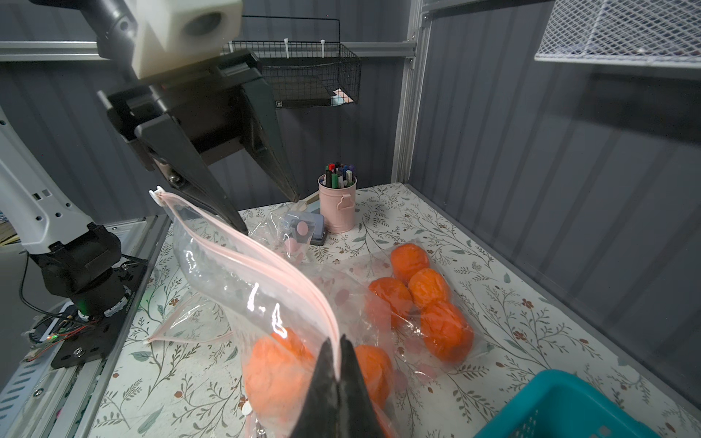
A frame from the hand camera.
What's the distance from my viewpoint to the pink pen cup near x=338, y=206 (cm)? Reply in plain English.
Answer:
The estimated depth of the pink pen cup near x=338, y=206 from the camera is 58.4 centimetres.
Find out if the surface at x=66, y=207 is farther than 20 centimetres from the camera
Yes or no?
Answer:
Yes
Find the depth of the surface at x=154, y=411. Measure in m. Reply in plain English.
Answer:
The surface at x=154, y=411 sits 0.313 metres from the camera.
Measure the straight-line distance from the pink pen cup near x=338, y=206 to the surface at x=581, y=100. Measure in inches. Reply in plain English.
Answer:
Going straight from the pink pen cup near x=338, y=206 to the surface at x=581, y=100 covers 18.2 inches.
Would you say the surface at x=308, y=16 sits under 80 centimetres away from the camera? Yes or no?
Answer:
Yes
